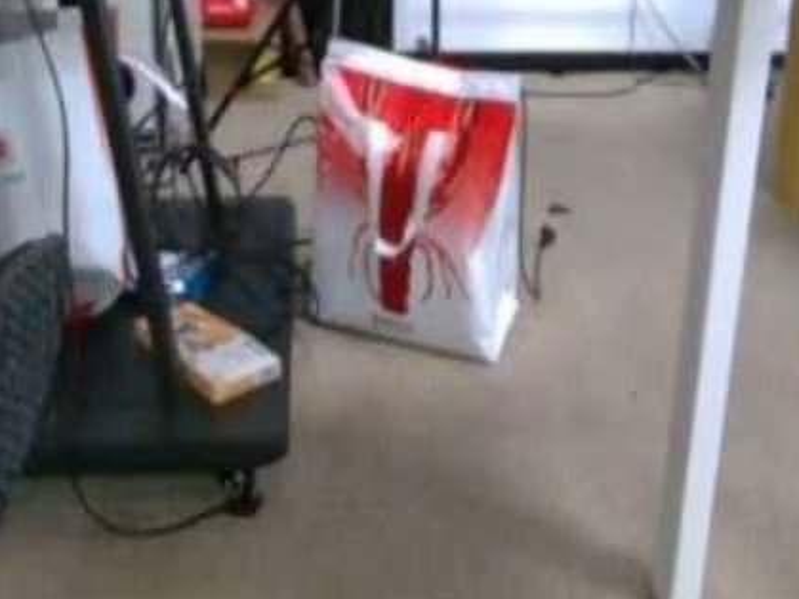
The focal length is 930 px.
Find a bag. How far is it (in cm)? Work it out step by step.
Location: (416, 216)
Edges: (317, 196), (518, 206)
Size in pixels = sqrt((518 - 317)**2 + (206 - 196)**2) = 201 px
True size ~ 29.3 cm
Depth = focal length * true size / size in pixels = 930 * 29.3 / 201 = 135.6 cm
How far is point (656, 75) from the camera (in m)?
2.962
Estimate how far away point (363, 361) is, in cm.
132.9
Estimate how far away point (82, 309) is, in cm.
118.5
